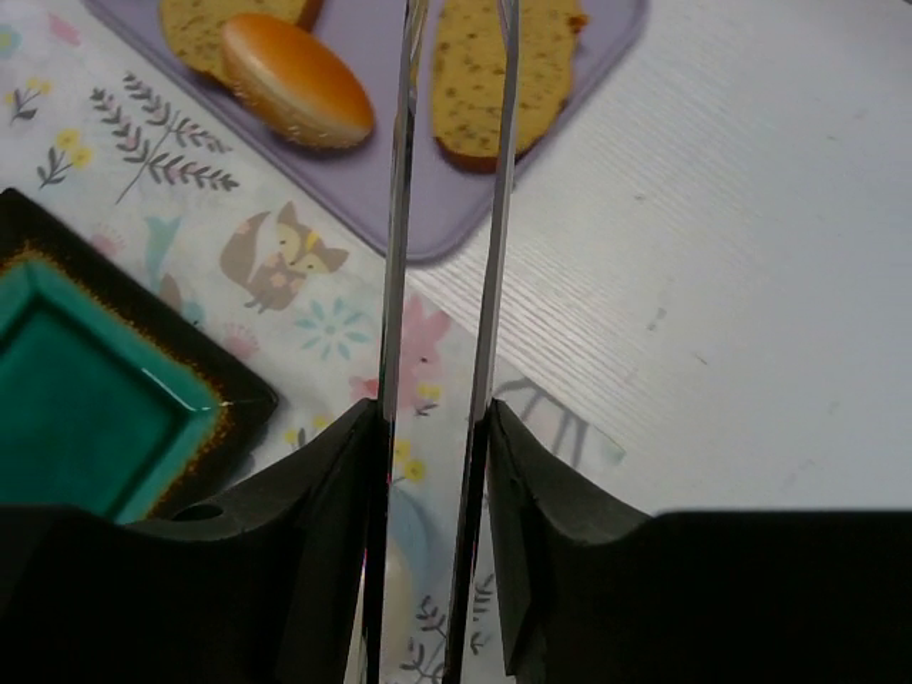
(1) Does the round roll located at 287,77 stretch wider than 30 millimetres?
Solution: yep
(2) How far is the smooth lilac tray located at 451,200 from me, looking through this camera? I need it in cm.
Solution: 31.8 centimetres
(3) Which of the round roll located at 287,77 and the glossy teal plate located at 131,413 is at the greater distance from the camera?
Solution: the glossy teal plate
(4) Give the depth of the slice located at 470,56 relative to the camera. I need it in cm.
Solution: 29.8 centimetres
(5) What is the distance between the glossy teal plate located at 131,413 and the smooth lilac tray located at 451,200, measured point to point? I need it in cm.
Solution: 21.9 centimetres
